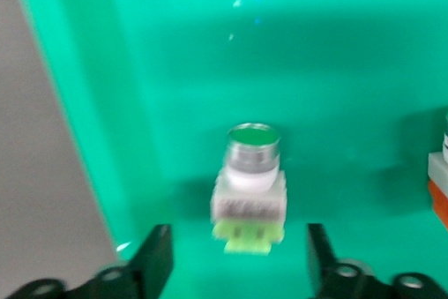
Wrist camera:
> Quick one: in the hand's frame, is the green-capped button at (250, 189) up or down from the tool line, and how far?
up 2.9 cm
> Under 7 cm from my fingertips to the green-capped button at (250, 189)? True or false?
true
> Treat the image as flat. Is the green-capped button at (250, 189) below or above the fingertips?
above
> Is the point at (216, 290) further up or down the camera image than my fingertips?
down
